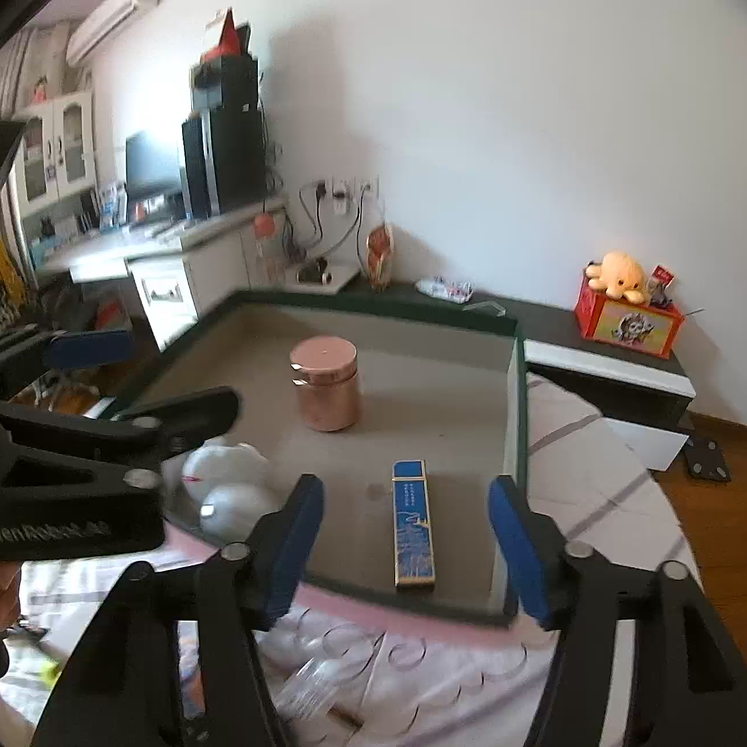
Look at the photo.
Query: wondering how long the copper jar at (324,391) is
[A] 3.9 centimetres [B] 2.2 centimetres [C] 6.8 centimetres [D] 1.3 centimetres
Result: [C]
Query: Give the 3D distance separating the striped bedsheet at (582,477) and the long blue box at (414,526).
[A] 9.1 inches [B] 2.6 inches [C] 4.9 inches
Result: [C]
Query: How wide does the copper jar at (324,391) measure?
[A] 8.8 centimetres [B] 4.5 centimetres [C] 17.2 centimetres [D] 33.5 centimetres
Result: [B]
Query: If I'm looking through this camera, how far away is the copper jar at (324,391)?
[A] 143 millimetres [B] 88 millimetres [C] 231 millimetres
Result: [C]
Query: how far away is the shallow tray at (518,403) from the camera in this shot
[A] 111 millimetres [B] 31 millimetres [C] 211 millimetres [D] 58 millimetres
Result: [C]
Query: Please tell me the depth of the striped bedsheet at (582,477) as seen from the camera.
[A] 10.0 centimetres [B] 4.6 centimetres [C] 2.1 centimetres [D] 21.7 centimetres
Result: [D]
